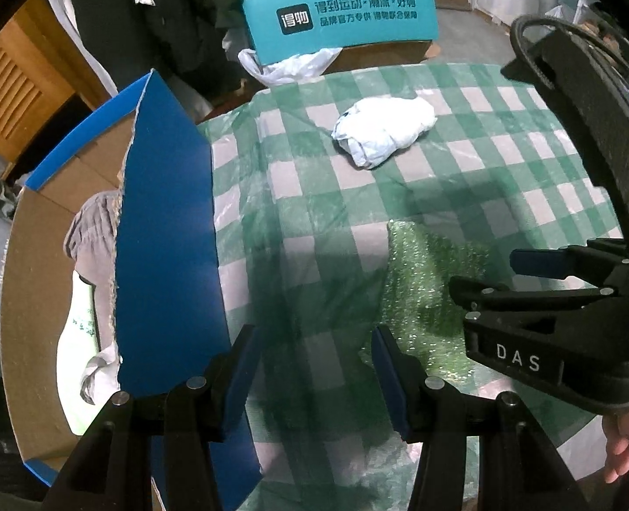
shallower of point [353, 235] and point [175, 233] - point [175, 233]
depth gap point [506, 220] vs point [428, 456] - 5.7 inches
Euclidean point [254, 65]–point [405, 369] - 18.9 inches
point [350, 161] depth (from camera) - 8.5 inches
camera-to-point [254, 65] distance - 14.4 inches
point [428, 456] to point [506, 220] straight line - 8.5 inches
